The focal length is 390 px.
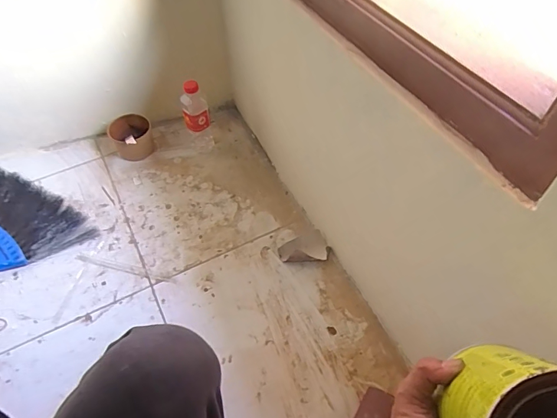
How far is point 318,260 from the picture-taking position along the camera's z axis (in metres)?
0.791

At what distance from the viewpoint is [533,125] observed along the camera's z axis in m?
0.344

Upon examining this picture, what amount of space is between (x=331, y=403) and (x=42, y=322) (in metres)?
0.539

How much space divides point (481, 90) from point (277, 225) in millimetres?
529

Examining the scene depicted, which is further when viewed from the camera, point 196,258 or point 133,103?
point 133,103

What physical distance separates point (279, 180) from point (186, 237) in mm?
259

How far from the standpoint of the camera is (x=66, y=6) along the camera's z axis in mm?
625

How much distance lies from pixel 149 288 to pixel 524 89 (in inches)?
26.13

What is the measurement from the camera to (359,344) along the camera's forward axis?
701 mm

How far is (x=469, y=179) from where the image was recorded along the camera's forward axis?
404 mm

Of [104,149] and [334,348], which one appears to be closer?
[334,348]

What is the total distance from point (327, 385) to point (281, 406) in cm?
8.3

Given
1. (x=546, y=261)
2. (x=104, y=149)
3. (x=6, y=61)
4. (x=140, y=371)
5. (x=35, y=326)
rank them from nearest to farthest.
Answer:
(x=140, y=371)
(x=546, y=261)
(x=35, y=326)
(x=6, y=61)
(x=104, y=149)

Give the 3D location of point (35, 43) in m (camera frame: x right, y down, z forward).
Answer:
(-0.484, -0.328, 0.748)

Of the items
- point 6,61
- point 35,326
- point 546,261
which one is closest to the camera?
point 546,261

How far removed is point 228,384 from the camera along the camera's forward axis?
649mm

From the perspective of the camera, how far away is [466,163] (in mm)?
392

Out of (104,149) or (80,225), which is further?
(104,149)

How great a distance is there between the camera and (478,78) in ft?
1.237

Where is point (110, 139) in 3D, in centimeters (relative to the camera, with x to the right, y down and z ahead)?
(-42.3, -17.4, 95.6)

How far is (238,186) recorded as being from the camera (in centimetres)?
92.1

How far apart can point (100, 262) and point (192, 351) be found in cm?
53.4

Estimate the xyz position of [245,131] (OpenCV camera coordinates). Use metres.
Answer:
(-0.087, -0.200, 1.012)
